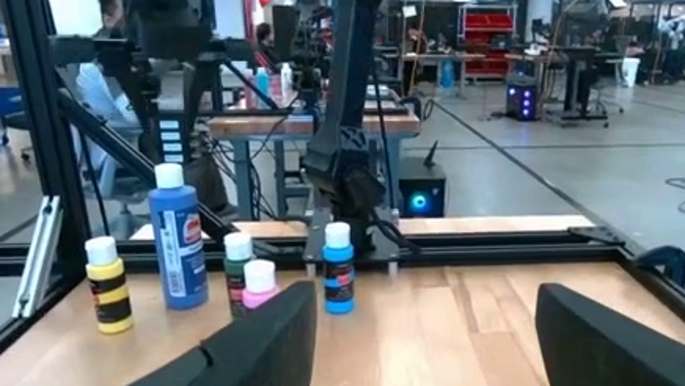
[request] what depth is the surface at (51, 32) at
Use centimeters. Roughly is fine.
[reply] 63 centimeters.
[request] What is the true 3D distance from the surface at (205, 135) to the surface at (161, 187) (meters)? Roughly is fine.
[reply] 1.52 meters.
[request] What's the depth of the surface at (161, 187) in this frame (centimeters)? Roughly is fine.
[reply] 57 centimeters.
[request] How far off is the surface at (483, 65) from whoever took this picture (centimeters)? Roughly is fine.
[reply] 590 centimeters.
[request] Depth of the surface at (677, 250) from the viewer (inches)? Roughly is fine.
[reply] 24 inches.
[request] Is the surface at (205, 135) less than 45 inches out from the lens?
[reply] Nope.
